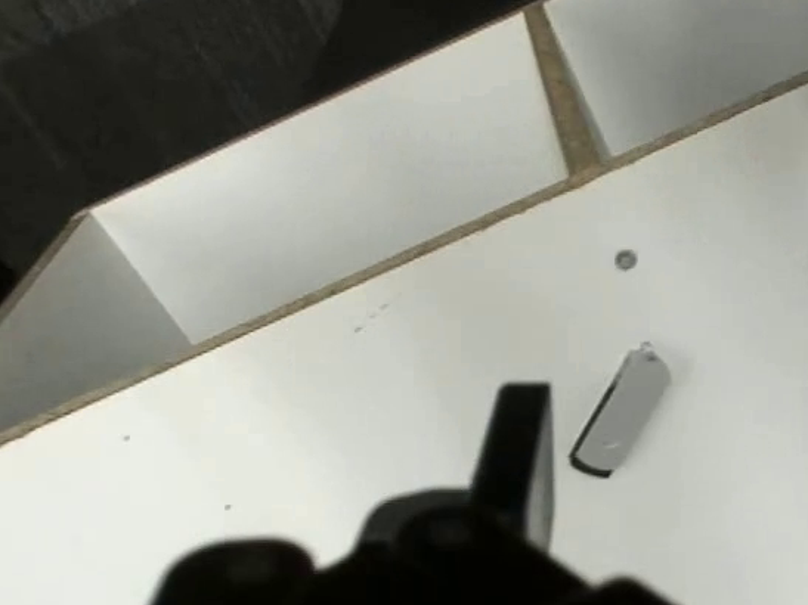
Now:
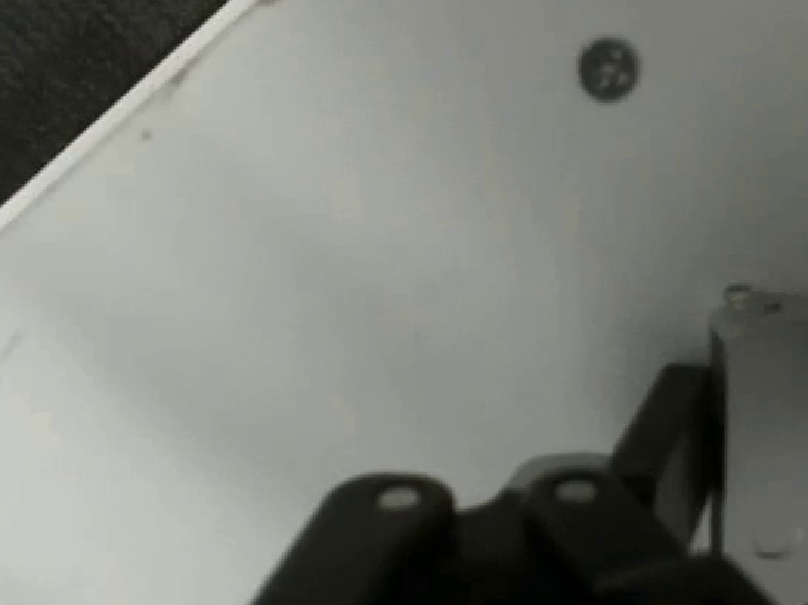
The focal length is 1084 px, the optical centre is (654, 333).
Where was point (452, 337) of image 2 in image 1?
[541, 332]
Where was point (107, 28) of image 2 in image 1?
out of view
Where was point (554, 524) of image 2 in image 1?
on the gripper
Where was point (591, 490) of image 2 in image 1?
on the gripper
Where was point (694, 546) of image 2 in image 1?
on the gripper
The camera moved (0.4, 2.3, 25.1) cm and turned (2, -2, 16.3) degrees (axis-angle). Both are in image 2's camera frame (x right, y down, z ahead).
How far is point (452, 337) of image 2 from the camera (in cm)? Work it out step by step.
Match in image 1: (541, 332)
Lens distortion: small
With the camera's turn undone = (541, 332) rotated by (-2, 2, -16.3) degrees = (588, 396)
Shift in x = 588 - 452 = 136 px
Pixels from centre = 588 - 654 = -66 px
Depth = (focal length * move right - pixels from centre * move ahead) / shift = (1084 * 0.4 - (-66) * 25.1) / 136 = (433.6 - (-1656.6)) / 136 = 2090.2 / 136 = 15.4 cm
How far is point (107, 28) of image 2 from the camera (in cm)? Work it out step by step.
Match in image 1: out of view, so can't triangulate
Estimated depth ~ 82.6 cm
